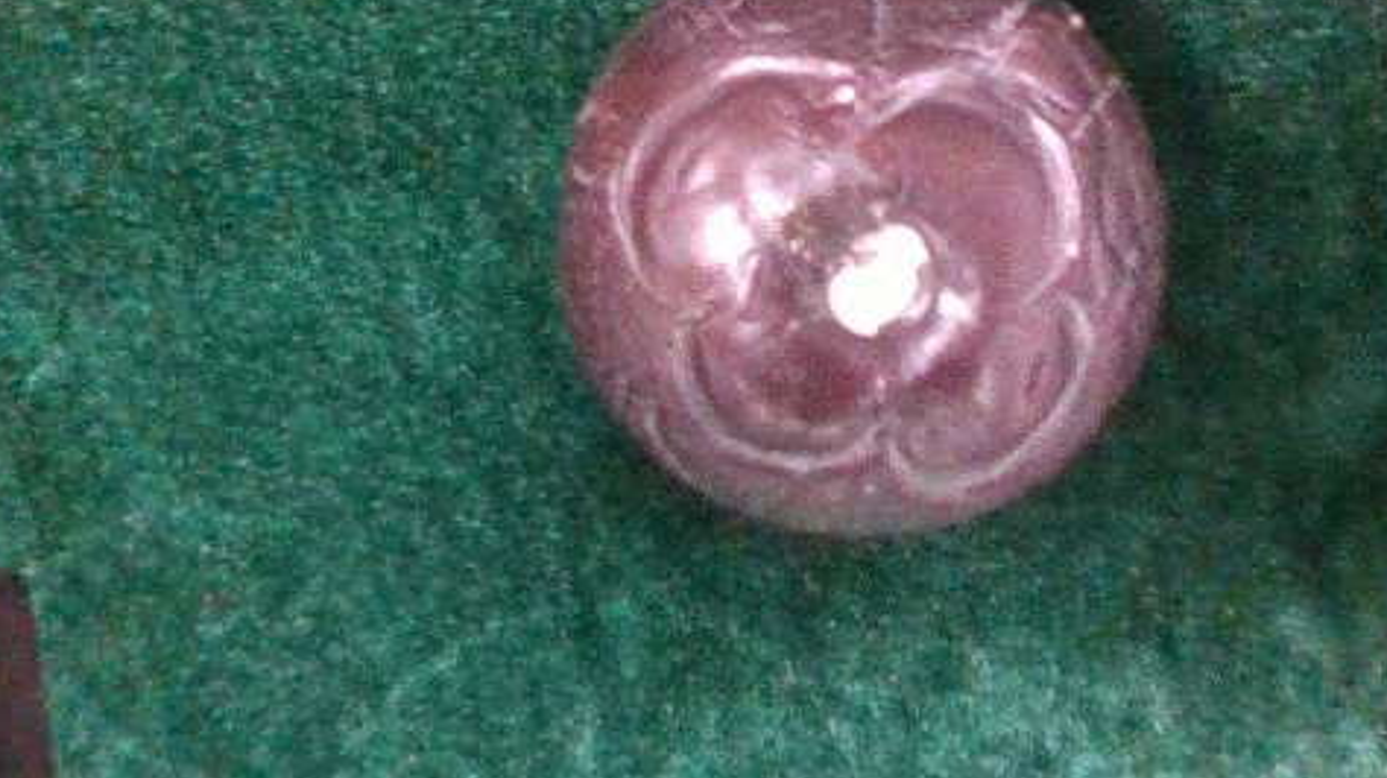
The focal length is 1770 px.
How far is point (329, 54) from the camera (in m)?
0.200
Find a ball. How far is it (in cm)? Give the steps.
Location: (864, 238)
Edges: (563, 232), (1166, 232)
Span in the image = 1166 - 563 = 603 px
Physical span: about 5.6 cm
Depth = focal length * physical span / span in the image = 1770 * 5.6 / 603 = 16.4 cm
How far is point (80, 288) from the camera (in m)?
0.206
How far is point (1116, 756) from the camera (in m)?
0.219
